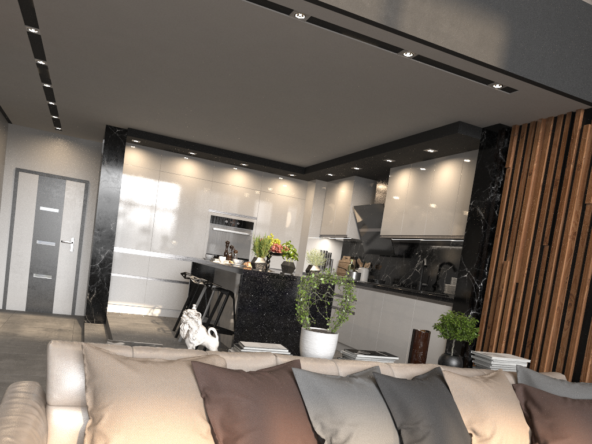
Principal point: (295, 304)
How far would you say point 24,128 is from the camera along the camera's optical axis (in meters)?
7.22

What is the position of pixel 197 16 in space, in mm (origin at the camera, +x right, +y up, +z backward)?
(-594, 1734, -3048)

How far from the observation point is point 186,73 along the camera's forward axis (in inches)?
160

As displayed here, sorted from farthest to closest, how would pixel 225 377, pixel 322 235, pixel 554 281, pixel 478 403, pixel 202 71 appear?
1. pixel 322 235
2. pixel 202 71
3. pixel 554 281
4. pixel 478 403
5. pixel 225 377

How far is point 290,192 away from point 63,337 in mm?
3816

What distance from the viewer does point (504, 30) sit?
10.3ft

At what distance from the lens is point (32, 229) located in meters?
7.40

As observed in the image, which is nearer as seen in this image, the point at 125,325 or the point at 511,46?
the point at 511,46

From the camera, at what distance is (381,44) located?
3084 mm

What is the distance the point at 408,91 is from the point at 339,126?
1.25 m

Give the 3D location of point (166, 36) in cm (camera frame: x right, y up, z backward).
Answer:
(-87, 180, -341)

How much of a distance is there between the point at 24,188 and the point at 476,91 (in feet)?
20.9

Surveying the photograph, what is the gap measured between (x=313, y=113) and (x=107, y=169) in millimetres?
3109

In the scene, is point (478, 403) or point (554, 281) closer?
point (478, 403)

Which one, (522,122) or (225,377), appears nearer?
(225,377)

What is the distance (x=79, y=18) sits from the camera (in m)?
3.31

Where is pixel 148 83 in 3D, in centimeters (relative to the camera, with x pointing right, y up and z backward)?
(-130, 195, -446)

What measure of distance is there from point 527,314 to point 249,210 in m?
4.63

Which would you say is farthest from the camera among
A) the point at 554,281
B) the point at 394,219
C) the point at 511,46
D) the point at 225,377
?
the point at 394,219

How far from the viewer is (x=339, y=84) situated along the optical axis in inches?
151

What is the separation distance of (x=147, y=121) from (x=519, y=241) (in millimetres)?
4290

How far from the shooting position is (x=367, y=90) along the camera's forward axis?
387cm

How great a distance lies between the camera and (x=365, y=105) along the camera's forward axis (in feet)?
13.9
